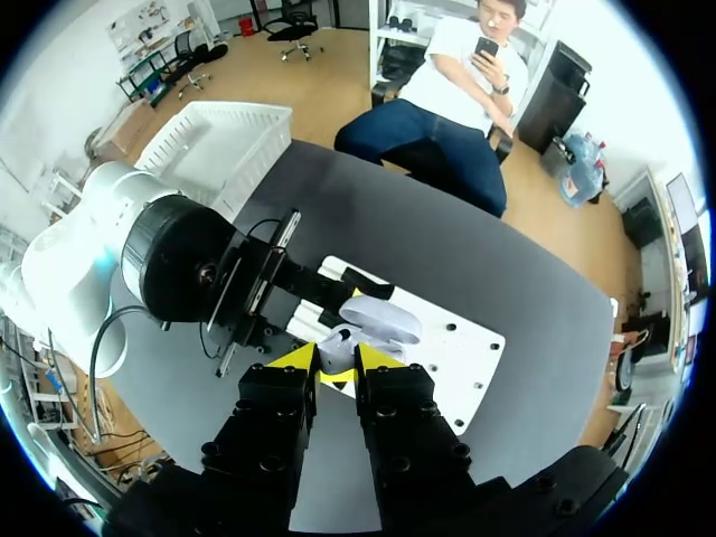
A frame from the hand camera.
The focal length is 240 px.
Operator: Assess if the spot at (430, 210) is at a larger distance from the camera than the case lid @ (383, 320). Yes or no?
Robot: Yes
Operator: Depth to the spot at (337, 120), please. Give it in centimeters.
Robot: Approx. 151.5 centimeters
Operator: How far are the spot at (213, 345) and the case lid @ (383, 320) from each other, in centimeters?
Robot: Approx. 30.4 centimeters
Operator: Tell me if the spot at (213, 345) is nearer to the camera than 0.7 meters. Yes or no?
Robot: Yes
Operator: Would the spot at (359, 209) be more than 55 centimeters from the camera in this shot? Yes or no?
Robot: No
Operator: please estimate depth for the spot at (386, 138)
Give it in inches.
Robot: Approx. 29.1 inches
